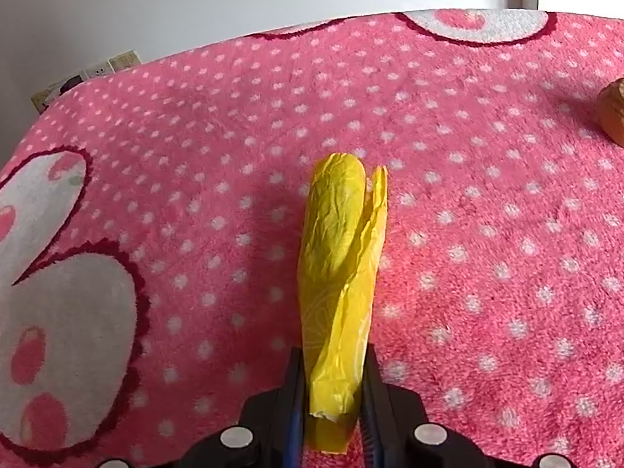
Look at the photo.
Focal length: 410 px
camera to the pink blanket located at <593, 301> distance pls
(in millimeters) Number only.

120

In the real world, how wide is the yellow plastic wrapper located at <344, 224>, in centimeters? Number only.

2

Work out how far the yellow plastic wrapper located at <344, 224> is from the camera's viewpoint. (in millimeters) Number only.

120

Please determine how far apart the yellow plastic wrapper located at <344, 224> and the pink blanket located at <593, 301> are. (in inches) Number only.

4

